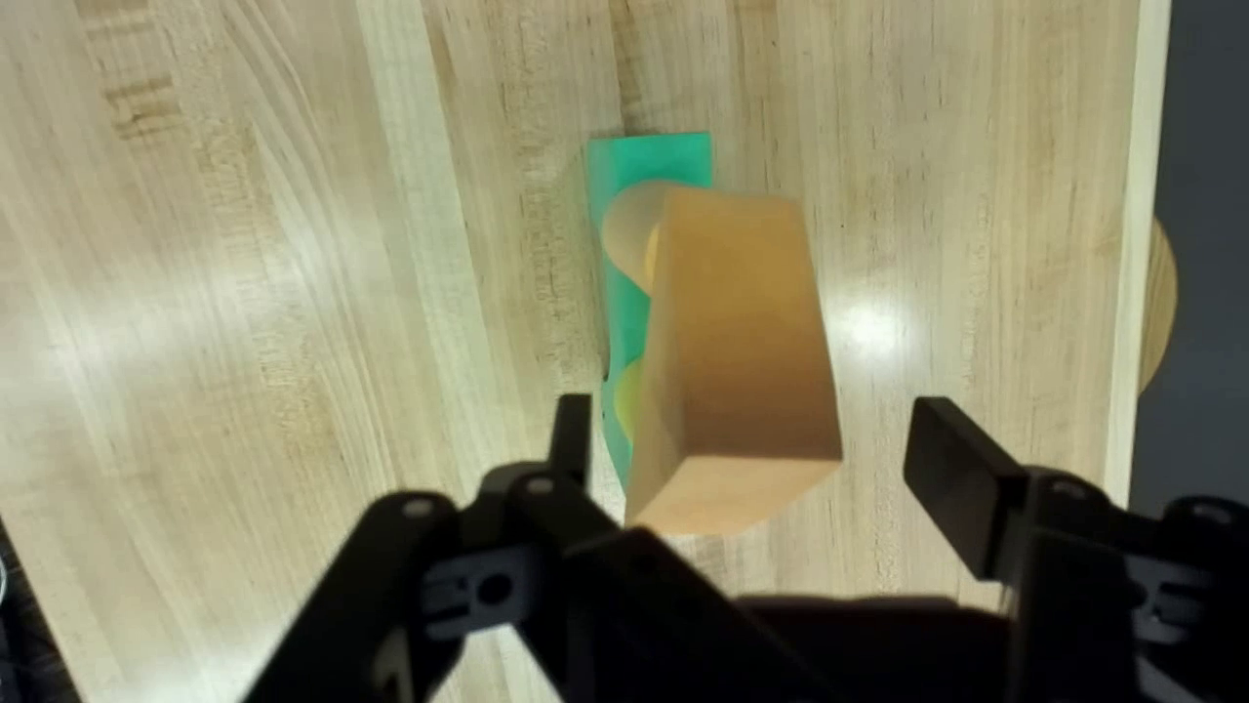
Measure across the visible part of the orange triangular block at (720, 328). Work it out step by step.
Real size ~ 9.2 cm
Endpoints: (709, 188), (737, 532)
Size in the image = sqrt((737 - 709)**2 + (532 - 188)**2) = 345 px
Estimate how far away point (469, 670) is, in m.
0.400
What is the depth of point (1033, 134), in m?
0.368
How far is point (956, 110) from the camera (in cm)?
35.6
